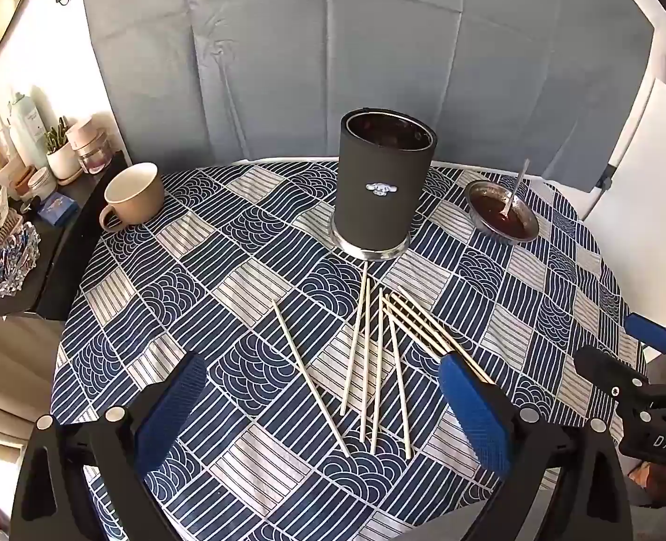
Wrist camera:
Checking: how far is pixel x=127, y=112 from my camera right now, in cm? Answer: That's 31.4 centimeters.
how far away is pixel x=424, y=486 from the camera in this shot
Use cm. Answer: About 19.1 centimeters.
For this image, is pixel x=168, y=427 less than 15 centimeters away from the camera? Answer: Yes
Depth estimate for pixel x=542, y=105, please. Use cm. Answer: About 35.0 centimeters.
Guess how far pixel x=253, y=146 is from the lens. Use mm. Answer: Somewhere near 413 millimeters.
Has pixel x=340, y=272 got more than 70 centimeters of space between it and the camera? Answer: No
